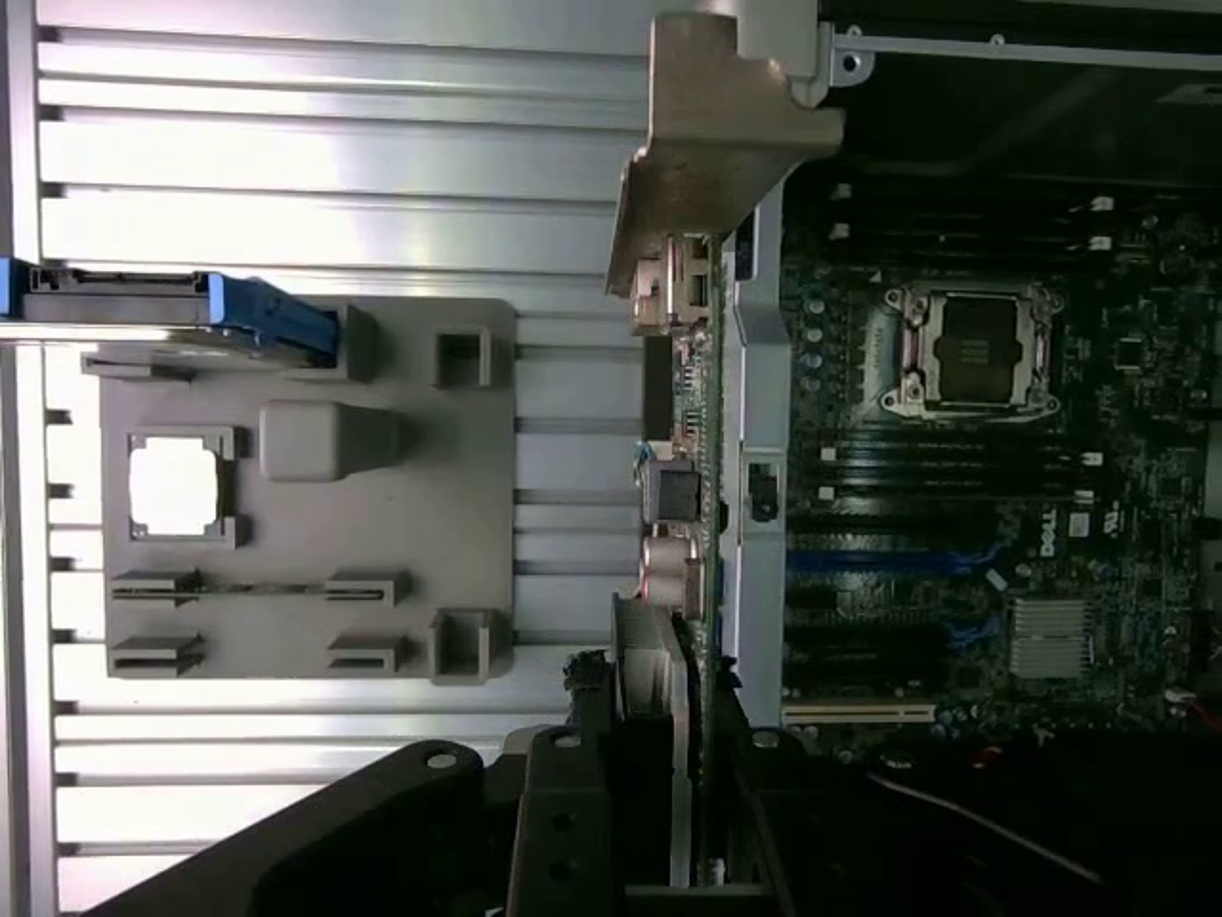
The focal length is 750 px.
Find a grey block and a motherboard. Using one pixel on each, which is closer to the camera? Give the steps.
Grey block: at (312, 440), depth ≈ 26.5 cm
Motherboard: at (1003, 344), depth ≈ 40.5 cm
Comparison: 26.5 < 40.5
Closer: grey block
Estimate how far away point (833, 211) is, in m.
0.395
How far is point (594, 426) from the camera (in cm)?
41.5
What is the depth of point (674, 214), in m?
0.119
